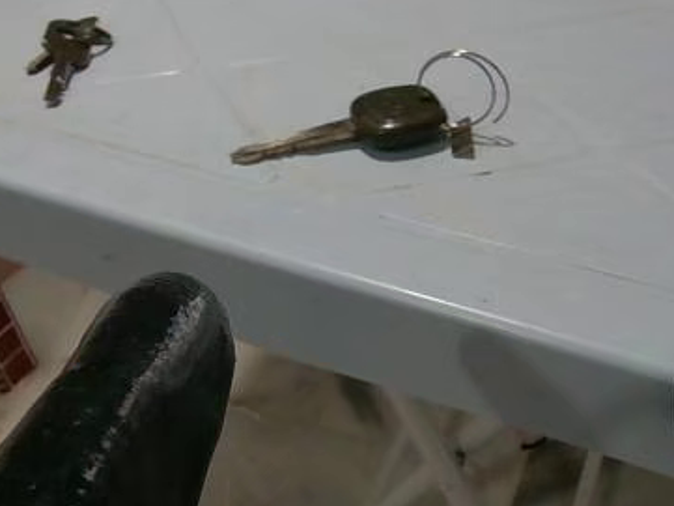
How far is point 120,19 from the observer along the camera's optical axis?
37.6 centimetres

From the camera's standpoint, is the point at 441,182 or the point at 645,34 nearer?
the point at 441,182

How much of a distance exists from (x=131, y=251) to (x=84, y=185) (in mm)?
30

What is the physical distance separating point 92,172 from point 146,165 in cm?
1.8

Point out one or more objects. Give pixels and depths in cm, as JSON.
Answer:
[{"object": "keys", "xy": [374, 116], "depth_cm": 27.2}]

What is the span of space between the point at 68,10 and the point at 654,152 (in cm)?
28.4

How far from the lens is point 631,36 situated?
1.109 feet

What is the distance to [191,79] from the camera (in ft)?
1.064

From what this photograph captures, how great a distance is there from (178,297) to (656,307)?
15.5 centimetres

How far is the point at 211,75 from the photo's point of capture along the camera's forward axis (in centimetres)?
32.6

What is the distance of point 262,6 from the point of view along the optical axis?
0.381m

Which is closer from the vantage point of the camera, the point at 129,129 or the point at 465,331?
the point at 465,331

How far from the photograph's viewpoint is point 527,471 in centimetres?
96.8

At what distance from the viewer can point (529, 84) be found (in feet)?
1.005

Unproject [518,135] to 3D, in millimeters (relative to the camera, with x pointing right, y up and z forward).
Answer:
(66, 43, 277)

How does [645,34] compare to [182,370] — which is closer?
[182,370]

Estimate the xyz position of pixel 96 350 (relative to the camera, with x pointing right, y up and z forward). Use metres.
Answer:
(-0.024, -0.010, 0.080)

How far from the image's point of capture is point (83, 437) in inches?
2.61
